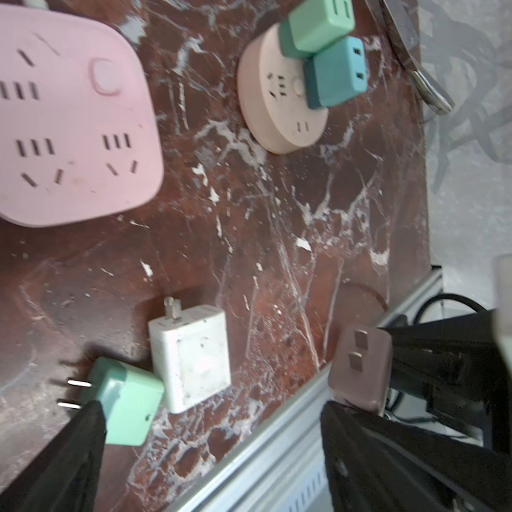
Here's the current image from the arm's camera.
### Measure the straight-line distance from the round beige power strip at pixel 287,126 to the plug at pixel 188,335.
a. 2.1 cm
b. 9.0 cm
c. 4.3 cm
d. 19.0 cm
d

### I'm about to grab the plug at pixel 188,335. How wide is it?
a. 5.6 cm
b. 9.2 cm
a

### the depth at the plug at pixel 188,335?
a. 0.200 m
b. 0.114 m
a

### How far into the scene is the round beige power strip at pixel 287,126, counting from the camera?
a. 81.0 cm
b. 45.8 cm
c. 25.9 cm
c

